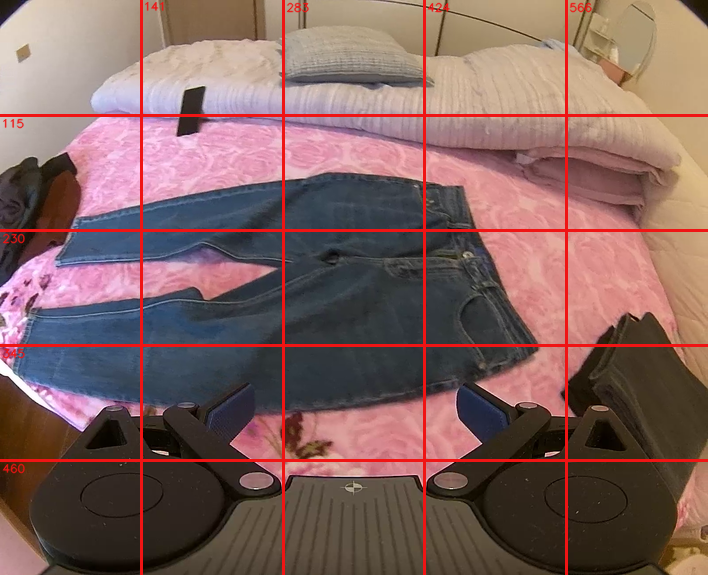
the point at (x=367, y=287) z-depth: 50.1 cm
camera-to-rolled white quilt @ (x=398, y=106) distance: 68.9 cm
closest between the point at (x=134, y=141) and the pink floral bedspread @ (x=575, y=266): The pink floral bedspread @ (x=575, y=266)
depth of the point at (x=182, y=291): 47.7 cm
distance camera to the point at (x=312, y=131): 75.6 cm
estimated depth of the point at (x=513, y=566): 3.4 cm
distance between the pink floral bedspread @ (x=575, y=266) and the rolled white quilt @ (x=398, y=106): 54.6 cm
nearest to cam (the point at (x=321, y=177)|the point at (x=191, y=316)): The point at (x=191, y=316)
